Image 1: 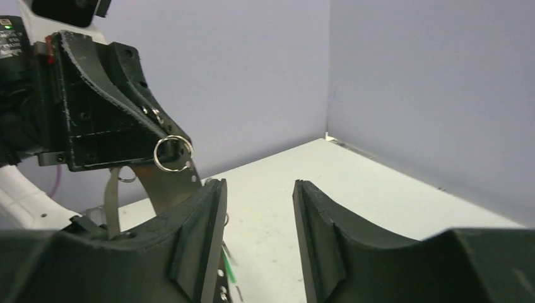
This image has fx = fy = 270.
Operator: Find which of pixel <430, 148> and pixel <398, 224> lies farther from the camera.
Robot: pixel <430, 148>
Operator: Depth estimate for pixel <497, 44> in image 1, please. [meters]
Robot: 0.532
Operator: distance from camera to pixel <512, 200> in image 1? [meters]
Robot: 0.598
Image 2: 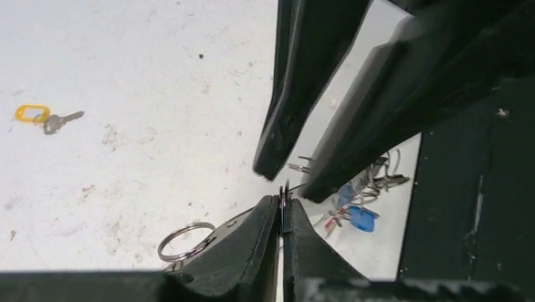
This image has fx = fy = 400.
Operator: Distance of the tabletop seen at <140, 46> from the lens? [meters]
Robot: 0.530
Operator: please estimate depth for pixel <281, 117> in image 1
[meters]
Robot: 0.886
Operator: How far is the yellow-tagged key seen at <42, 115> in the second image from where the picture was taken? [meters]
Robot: 0.521
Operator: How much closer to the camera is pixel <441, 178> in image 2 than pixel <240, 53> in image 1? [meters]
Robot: 0.351
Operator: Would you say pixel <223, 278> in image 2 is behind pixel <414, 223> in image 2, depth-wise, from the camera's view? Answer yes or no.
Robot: No
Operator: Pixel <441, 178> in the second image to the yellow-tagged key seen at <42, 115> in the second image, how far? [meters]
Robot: 0.484
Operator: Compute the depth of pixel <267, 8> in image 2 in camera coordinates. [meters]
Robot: 0.508
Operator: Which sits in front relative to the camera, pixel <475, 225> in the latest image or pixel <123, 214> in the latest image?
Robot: pixel <475, 225> in the latest image
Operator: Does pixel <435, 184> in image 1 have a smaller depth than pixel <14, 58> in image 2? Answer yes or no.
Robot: No
